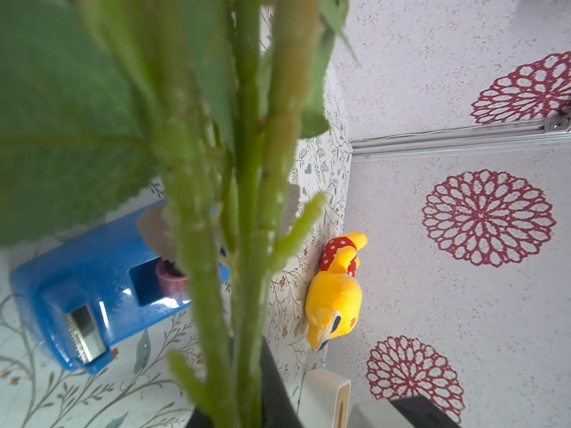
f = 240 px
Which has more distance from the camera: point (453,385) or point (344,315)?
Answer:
Point (453,385)
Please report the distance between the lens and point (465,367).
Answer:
52.6 cm
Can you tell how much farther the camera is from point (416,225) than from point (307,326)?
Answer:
18.9 cm
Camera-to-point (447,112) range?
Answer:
57.8 cm
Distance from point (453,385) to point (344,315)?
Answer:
32.4 cm
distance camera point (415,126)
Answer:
62.6 cm
